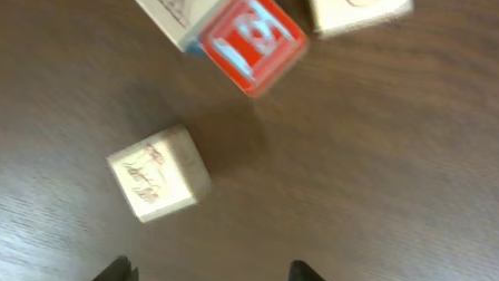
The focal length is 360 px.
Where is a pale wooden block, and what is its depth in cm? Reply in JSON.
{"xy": [158, 167], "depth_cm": 15.3}
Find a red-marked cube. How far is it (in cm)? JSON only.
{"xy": [254, 41], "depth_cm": 13.3}
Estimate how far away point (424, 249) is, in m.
0.163
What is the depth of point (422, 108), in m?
0.151
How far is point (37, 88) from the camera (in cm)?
19.4
